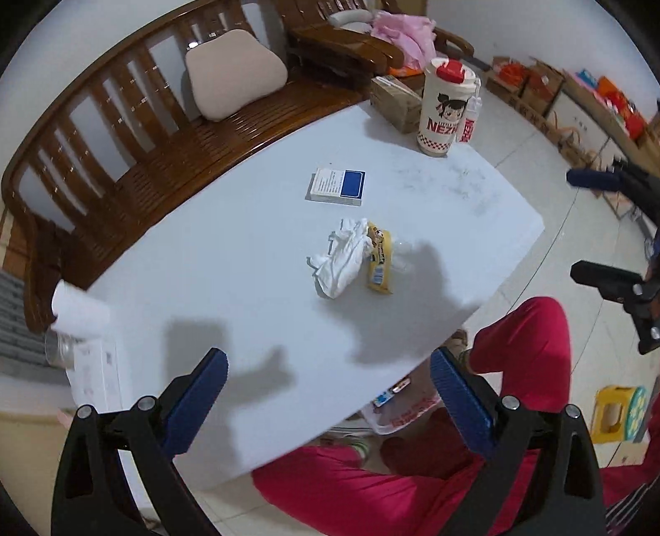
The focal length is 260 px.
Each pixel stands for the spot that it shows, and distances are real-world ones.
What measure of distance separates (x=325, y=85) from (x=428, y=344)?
1111 millimetres

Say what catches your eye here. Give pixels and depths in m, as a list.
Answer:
- yellow wrapper [380, 264]: 0.341 m
- white bench [246, 256]: 0.390 m
- crumpled white tissue [340, 257]: 0.350 m

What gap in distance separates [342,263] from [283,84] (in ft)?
3.325

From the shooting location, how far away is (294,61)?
1.015 metres

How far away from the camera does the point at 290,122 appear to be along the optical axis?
83.4cm

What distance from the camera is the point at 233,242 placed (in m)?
0.402

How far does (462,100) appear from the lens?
0.297 m

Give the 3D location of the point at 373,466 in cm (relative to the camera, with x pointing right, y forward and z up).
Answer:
(14.8, 65.8, -66.5)

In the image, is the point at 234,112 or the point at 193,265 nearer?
the point at 193,265

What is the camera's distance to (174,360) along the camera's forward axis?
13.12 inches

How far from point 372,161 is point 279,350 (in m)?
0.360

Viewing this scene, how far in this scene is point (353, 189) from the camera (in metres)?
0.396

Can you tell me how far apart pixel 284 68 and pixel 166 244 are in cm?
95.8

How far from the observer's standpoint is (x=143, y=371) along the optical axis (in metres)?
0.326

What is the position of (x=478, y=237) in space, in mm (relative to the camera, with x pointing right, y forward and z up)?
(247, 374, 53)

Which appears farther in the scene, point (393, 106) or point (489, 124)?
point (489, 124)

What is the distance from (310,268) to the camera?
1.229 ft

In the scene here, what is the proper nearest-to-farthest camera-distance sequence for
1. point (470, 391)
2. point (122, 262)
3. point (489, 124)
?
point (470, 391), point (122, 262), point (489, 124)
